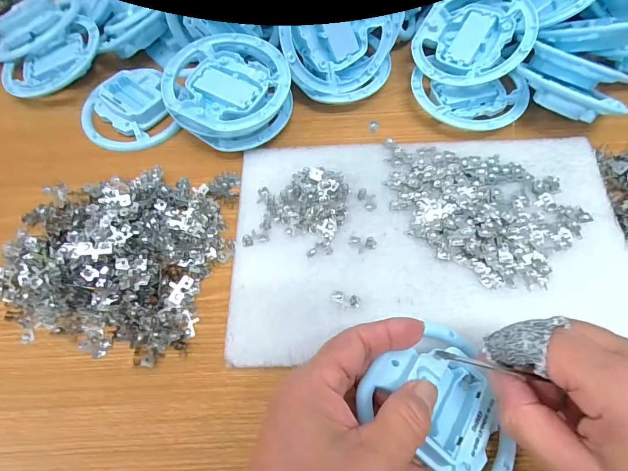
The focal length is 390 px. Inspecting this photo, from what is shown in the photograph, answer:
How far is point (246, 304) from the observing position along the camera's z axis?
0.284 metres

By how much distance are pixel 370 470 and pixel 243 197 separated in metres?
0.224

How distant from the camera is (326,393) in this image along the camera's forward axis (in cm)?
19.3

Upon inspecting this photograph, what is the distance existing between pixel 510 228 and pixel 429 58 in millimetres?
183

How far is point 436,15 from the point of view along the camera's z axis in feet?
1.253

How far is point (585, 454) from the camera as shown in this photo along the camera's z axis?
169 mm

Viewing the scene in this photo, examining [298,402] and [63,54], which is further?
[63,54]

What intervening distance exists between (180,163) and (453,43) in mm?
282

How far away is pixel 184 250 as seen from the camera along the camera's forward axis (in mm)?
307

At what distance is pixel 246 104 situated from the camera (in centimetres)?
32.5

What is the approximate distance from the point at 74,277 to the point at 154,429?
0.400 feet

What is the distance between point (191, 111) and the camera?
31.9 cm

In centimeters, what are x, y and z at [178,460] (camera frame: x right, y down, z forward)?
(-8.5, 14.2, 24.6)

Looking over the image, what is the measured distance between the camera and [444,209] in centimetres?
31.3

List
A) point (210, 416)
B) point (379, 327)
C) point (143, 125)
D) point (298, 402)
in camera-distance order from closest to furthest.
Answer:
point (298, 402)
point (379, 327)
point (210, 416)
point (143, 125)

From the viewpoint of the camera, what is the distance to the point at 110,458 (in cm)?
25.0

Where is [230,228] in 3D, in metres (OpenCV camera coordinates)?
(-0.069, -0.006, 0.323)

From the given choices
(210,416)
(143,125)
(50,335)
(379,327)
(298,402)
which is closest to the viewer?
(298,402)

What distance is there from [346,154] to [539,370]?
0.228m

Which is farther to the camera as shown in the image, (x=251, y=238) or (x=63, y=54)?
(x=63, y=54)

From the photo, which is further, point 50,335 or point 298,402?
point 50,335

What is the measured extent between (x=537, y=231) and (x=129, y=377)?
319 mm

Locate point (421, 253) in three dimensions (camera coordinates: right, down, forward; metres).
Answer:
(0.083, 0.014, 0.301)
